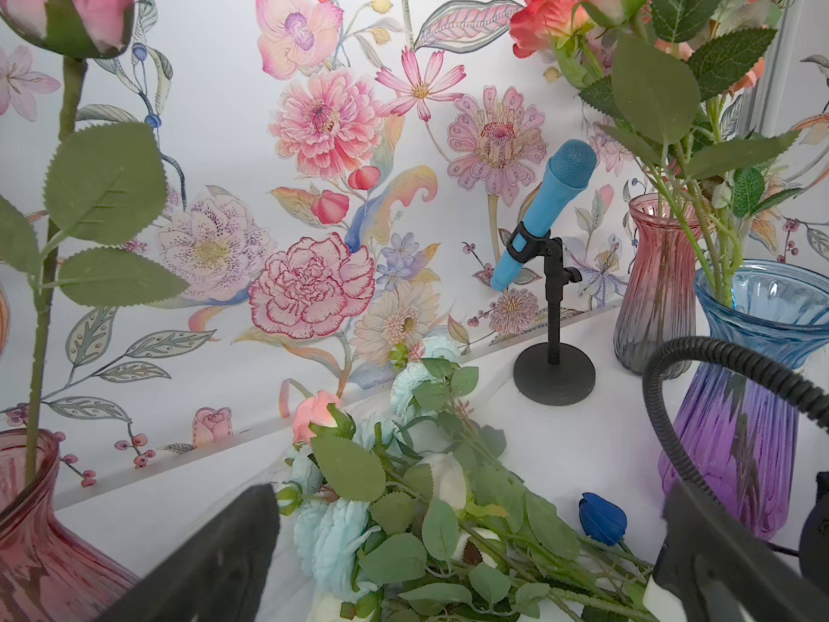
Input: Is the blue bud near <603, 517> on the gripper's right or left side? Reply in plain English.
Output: With the gripper as reference, the blue bud near <603, 517> sits to the right.
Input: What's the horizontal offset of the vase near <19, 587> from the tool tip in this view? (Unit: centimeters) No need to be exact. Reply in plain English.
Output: Seen from the wrist camera, the vase near <19, 587> is offset from the fingertips by 24 cm to the left.
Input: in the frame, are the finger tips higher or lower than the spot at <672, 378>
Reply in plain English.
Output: The finger tips are lower in the frame.
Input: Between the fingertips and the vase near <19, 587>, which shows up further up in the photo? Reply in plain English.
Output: The fingertips are further up in the photo.
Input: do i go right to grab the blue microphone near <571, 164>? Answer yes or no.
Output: Yes
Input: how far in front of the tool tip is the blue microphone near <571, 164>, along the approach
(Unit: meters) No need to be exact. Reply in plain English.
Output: The gripper's remaining advance to be level with the blue microphone near <571, 164> is 0.35 m.
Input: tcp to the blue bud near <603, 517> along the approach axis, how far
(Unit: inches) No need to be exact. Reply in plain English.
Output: Along the tool axis, the blue bud near <603, 517> sits beyond the tool tip by 6 in.
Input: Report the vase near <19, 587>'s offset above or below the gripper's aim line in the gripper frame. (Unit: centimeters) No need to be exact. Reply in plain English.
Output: The gripper's vertical error to the vase near <19, 587>, expressed in its own frame, is 15 cm down.
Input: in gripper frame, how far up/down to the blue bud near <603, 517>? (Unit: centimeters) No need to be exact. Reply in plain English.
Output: The up/down offset of the blue bud near <603, 517> from the tool axis, in the tool frame, is 24 cm down.
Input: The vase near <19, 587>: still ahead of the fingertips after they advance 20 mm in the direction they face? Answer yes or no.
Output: Yes
